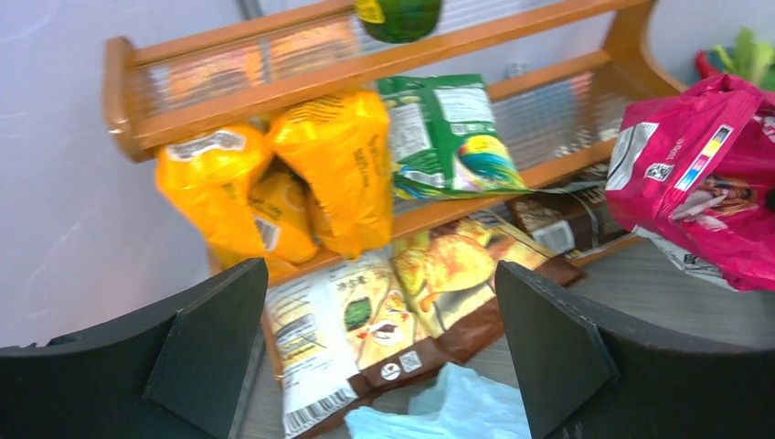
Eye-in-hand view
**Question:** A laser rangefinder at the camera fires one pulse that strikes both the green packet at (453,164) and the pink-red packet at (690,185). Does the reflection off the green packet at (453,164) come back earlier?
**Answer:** No

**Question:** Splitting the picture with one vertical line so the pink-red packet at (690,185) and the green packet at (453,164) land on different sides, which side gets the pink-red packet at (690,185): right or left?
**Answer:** Right

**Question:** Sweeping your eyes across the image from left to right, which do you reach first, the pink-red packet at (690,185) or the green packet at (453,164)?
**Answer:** The green packet

